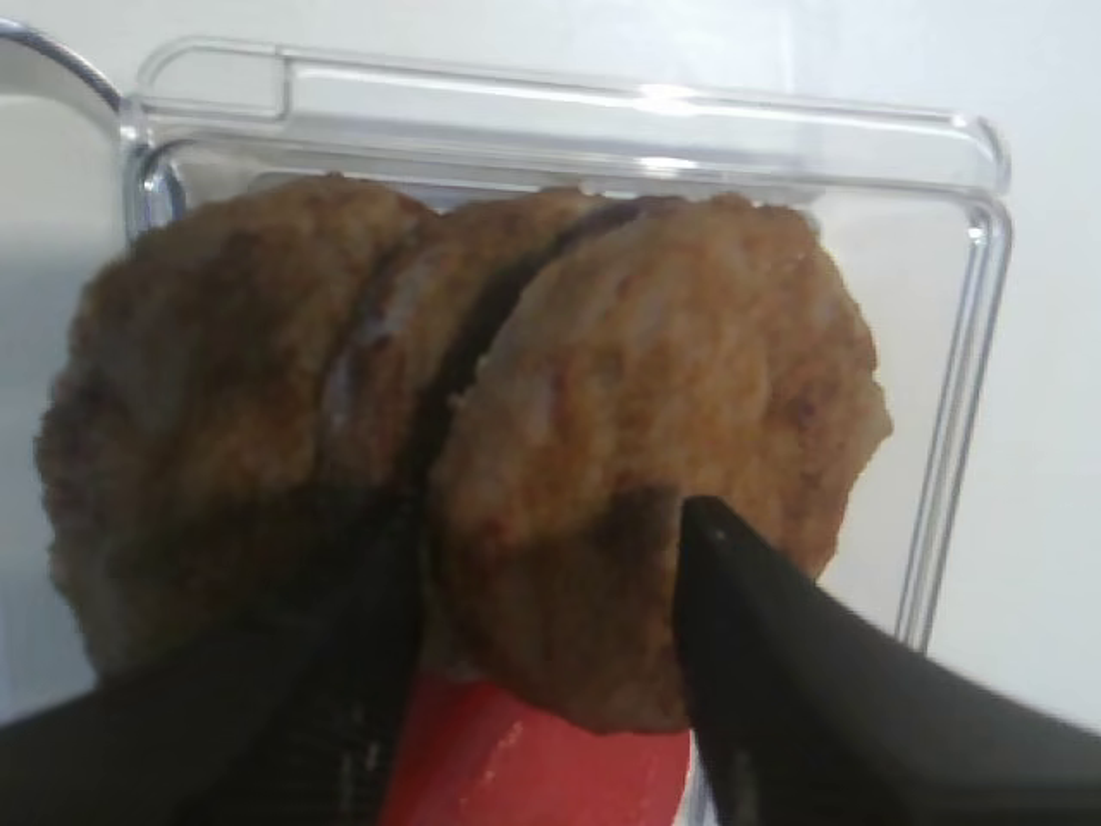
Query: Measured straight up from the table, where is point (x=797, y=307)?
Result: 5.3 centimetres
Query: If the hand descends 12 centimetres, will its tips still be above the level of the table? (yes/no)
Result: No
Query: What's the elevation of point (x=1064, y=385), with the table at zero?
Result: 0.0 centimetres
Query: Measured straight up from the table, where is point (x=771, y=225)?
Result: 5.6 centimetres
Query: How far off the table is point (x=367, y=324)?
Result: 5.0 centimetres
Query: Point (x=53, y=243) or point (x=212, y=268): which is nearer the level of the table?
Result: Point (x=53, y=243)
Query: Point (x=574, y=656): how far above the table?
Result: 6.7 centimetres
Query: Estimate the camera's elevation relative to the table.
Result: 17.2 centimetres
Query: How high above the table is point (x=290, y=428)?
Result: 5.2 centimetres
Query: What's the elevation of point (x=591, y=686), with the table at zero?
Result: 6.6 centimetres
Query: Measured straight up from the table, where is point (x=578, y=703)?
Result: 6.5 centimetres
